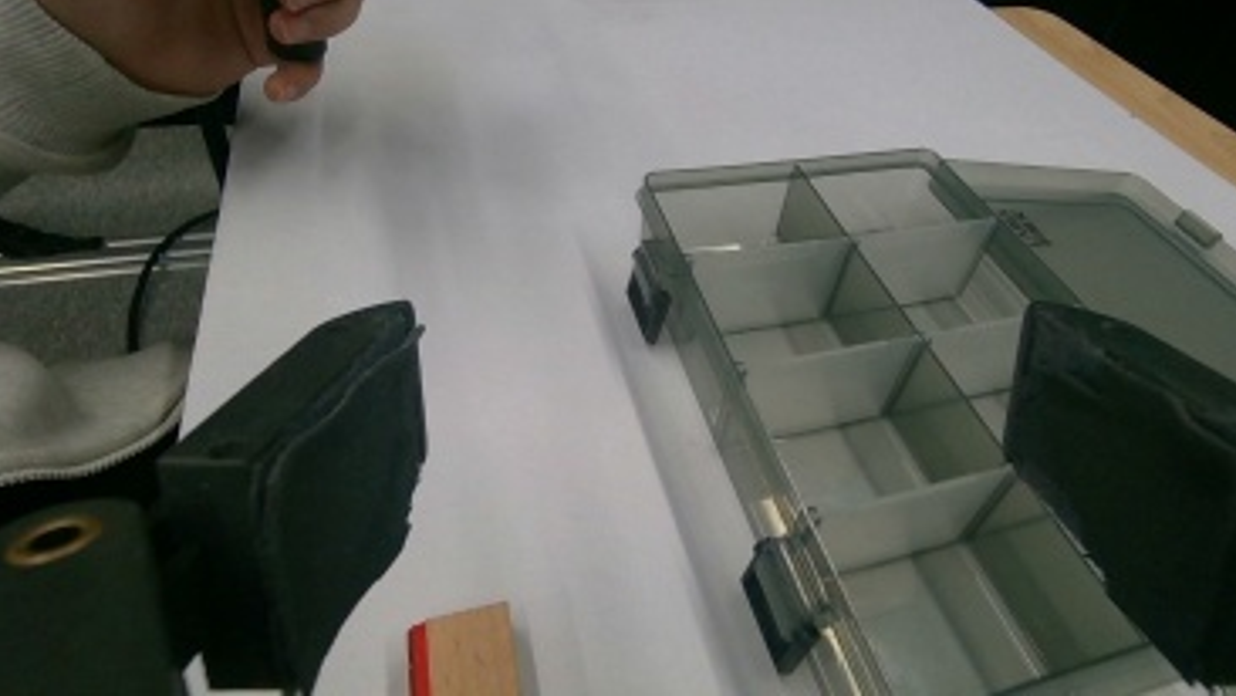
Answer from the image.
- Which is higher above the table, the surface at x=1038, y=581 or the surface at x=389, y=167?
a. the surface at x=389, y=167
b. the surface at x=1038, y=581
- b
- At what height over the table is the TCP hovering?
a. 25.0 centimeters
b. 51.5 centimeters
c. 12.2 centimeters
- c
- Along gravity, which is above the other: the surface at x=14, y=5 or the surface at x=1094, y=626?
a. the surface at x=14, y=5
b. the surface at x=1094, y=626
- a
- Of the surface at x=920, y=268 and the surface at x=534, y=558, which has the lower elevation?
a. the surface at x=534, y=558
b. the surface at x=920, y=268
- a
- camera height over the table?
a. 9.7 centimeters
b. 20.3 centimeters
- b
